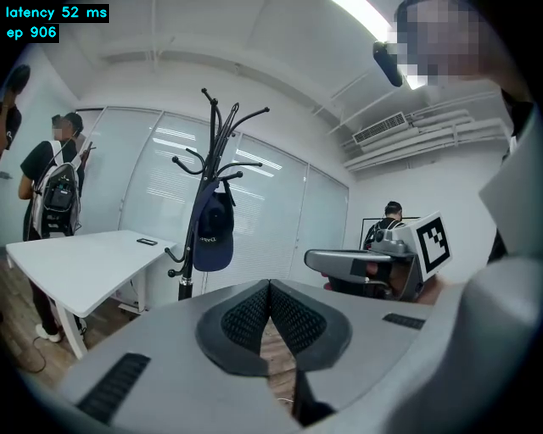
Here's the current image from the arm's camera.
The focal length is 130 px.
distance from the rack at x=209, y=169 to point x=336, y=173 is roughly 209 cm
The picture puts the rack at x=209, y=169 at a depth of 36 cm.
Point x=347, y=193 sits 202 cm from the camera.
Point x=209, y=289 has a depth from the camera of 122 cm.
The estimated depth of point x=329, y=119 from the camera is 175 cm.
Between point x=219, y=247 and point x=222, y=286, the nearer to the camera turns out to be point x=219, y=247.
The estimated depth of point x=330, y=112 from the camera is 160 cm.
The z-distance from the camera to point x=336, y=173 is 192 cm.
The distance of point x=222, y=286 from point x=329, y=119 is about 290 cm.
